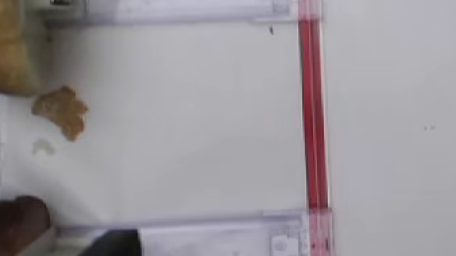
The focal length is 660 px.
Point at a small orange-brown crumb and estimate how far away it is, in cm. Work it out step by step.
Position in the image: (58, 107)
Endpoints: (53, 123), (76, 93)
Size in the image = sqrt((76 - 53)^2 + (123 - 93)^2) = 38 px
Actual size: about 1.9 cm
Distance = focal length * actual size / size in the image = 660 * 1.9 / 38 = 33.0 cm
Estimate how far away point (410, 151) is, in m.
0.333
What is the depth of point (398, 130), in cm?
33.3
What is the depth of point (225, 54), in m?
0.327
